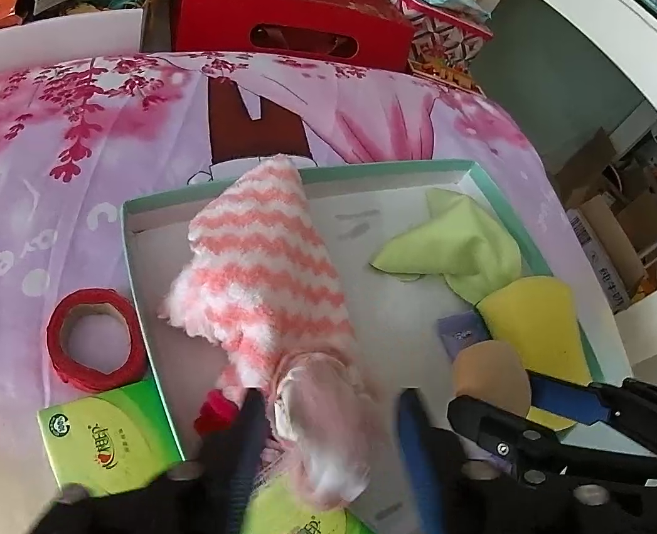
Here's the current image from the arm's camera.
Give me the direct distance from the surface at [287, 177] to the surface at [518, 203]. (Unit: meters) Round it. approx. 0.28 m
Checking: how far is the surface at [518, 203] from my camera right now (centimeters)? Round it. approx. 37 cm
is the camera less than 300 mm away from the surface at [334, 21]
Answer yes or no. no
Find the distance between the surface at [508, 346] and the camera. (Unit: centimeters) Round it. approx. 18 cm
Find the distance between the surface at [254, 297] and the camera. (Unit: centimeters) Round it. approx. 16 cm
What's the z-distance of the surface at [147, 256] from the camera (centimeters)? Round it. approx. 21 cm
